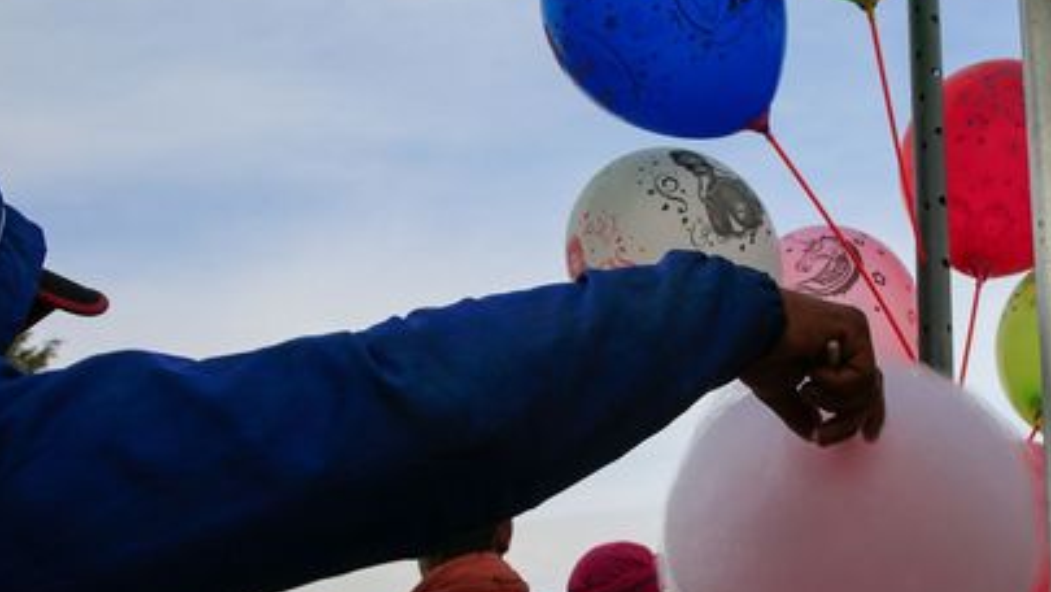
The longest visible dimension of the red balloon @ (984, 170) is 0.9 feet.
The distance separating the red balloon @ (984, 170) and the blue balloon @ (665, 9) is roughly 1.5 feet.
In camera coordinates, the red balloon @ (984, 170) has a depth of 7.5 feet.
